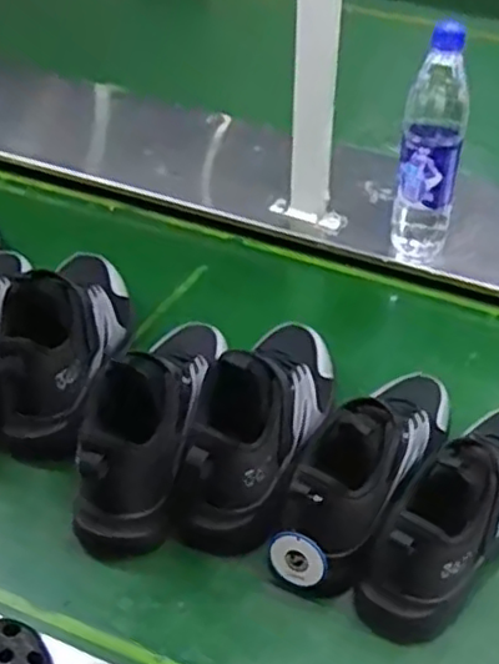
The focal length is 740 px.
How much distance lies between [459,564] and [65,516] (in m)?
0.33

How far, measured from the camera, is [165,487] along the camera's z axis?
0.58 m

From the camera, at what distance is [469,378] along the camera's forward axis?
0.76 m

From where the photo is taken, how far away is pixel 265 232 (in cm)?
99.5

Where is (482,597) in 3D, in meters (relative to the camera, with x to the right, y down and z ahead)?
(0.185, 0.208, 0.545)

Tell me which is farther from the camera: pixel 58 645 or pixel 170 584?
pixel 170 584

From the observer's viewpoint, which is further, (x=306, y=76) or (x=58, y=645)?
(x=306, y=76)

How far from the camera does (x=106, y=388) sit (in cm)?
59.1

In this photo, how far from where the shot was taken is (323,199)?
947 mm

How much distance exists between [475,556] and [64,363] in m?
0.39

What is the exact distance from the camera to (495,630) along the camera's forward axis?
20.38 inches

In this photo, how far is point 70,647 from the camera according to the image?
0.50 metres

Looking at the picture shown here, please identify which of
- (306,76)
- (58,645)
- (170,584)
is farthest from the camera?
(306,76)

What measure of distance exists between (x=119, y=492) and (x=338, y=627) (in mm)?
199

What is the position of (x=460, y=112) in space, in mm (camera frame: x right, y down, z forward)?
(219, -216, 807)

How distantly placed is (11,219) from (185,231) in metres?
0.23

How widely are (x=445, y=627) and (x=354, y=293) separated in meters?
0.50

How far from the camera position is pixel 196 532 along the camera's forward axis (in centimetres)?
58.1

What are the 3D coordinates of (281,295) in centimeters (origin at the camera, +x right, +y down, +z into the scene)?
(4.3, -4.2, 98.5)

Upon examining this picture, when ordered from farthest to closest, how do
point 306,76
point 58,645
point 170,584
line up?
point 306,76 > point 170,584 > point 58,645

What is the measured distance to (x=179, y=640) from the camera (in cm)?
52.5

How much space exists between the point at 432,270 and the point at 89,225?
1.512ft
